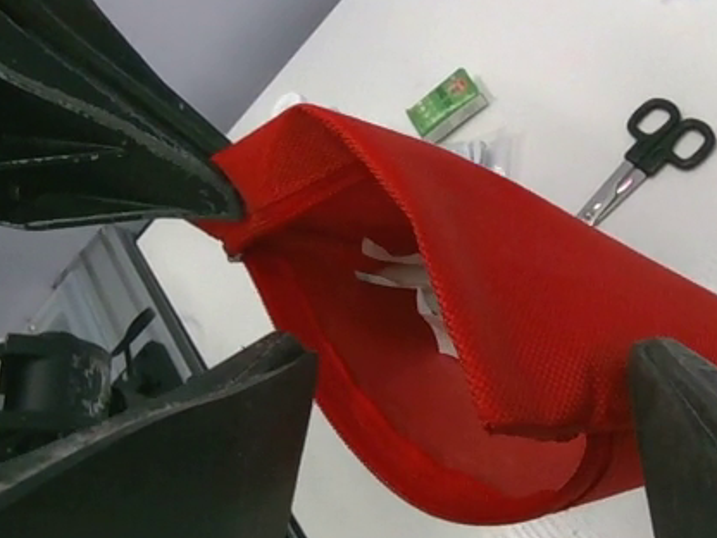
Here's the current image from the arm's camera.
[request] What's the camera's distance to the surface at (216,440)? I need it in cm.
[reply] Its depth is about 9.8 cm.
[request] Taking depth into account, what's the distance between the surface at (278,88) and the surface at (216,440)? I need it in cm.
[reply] About 67.7 cm apart.
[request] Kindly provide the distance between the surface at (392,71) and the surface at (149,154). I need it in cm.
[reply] Best guess: 44.9 cm.
